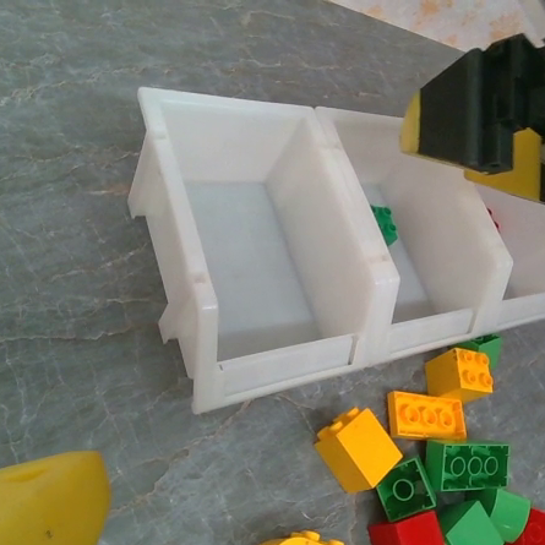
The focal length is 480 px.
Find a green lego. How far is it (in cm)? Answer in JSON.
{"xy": [405, 492], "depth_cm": 31.2}
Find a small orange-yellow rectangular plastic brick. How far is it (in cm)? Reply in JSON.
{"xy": [354, 446], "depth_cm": 29.1}
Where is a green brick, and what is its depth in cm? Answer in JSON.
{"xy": [474, 541], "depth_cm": 30.3}
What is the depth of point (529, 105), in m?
0.243
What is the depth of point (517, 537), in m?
0.331
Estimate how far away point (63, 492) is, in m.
0.081
